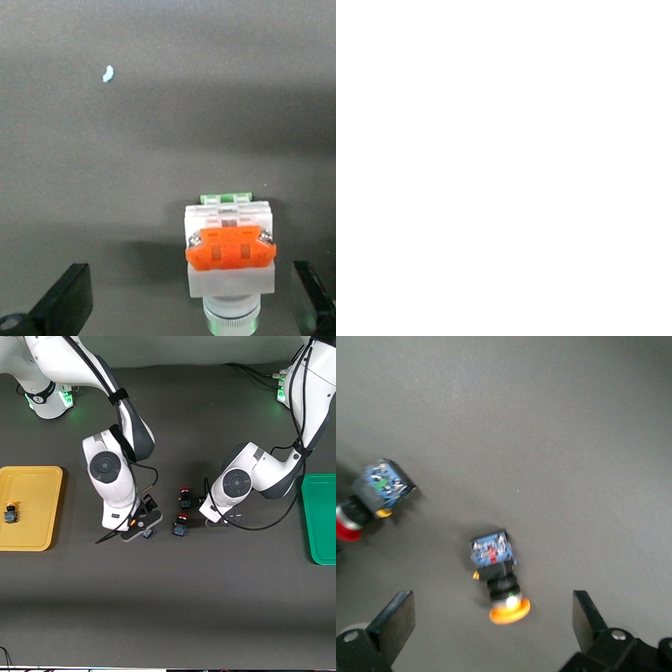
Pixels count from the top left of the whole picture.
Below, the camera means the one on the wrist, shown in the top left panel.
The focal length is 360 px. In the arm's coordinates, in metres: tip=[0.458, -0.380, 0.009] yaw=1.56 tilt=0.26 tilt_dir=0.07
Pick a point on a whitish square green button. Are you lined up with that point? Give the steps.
Whitish square green button: at (228, 254)
Where the gripper would land: (192, 287)
Gap right in the image ≈ 0.016 m
Gap up in the image ≈ 0.025 m
Image right, in the arm's axes = (cos(yaw), sin(yaw)) = (cos(1.56), sin(1.56)) = (0.011, 1.000)
Image up, in the arm's axes = (-sin(yaw), cos(yaw)) = (-1.000, 0.011)
Move = gap right × image right + gap up × image up = 0.016 × (0.011, 1.000) + 0.025 × (-1.000, 0.011) = (-0.025, 0.016) m
New position = tip + move = (0.458, -0.380) + (-0.025, 0.016) = (0.433, -0.364) m
Length of the move = √((-0.025)² + 0.016²) = 0.030 m
Lined up (within 0.02 m)? 0.030 ≥ 0.02, so no
